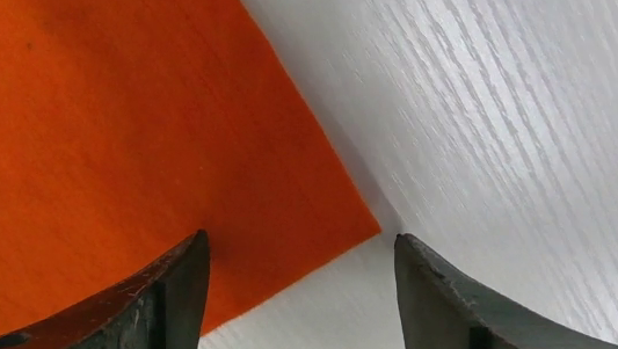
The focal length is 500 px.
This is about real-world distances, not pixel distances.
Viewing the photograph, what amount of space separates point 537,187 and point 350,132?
57 mm

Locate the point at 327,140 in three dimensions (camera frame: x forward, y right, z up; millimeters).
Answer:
(142, 5, 9)

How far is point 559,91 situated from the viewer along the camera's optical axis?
136mm

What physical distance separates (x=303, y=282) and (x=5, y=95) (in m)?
0.102

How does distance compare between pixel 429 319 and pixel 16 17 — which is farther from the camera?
pixel 16 17

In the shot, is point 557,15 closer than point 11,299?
Yes

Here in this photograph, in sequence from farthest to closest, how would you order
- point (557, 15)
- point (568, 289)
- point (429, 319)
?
point (568, 289) > point (557, 15) > point (429, 319)

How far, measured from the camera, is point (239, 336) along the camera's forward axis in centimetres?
16.4

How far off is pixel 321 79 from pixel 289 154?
2.3cm

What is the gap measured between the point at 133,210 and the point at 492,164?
4.17 inches

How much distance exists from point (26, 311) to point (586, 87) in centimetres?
18.3

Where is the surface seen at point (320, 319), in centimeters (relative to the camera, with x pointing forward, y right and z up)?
(16.1, 0.4, -4.6)

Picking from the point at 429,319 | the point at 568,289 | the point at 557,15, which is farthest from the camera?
the point at 568,289

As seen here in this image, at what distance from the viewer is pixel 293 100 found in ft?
0.455

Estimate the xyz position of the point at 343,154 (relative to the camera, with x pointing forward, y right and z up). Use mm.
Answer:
(143, 10, 6)

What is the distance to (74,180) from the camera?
148 mm

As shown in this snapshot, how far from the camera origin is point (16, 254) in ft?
0.512

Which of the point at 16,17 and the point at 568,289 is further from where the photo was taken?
the point at 568,289

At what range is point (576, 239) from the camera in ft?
0.490

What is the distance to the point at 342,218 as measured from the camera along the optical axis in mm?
149

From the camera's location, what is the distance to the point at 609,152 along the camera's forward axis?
0.461 feet

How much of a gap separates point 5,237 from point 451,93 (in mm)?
140

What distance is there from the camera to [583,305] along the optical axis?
15.6 centimetres
